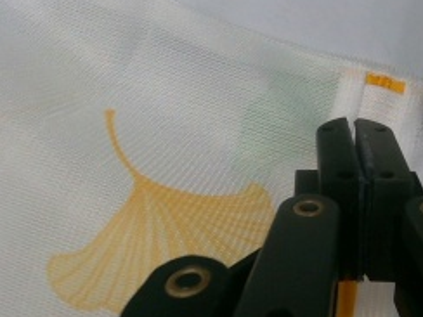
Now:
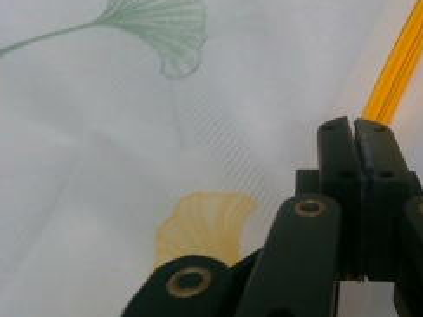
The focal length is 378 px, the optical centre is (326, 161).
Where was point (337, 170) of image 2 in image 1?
on the gripper
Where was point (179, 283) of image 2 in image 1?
on the gripper
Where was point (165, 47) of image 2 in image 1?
out of view
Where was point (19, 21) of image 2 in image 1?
out of view
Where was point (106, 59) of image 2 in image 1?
out of view
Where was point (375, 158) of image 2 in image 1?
on the gripper
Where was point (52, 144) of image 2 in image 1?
out of view
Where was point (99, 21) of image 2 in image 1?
out of view
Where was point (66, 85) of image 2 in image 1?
out of view
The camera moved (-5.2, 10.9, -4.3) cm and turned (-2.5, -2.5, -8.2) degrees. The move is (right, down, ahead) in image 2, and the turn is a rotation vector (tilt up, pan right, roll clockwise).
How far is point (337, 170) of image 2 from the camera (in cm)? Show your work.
Same point in image 1: it moves with the camera, so can't triangulate
Depth by eye ≈ 7.9 cm
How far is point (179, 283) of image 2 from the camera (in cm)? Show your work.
Same point in image 1: it moves with the camera, so can't triangulate
Depth by eye ≈ 5.7 cm
